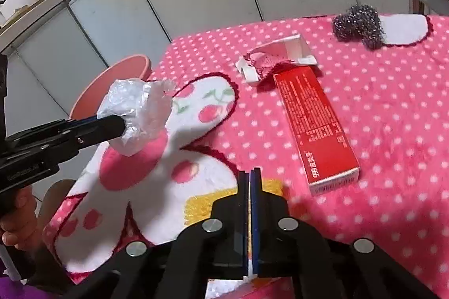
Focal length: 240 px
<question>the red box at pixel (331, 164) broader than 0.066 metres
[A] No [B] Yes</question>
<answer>A</answer>
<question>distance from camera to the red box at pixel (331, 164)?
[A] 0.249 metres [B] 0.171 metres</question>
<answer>B</answer>
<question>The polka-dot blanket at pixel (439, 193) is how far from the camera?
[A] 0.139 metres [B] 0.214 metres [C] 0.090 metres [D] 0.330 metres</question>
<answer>A</answer>
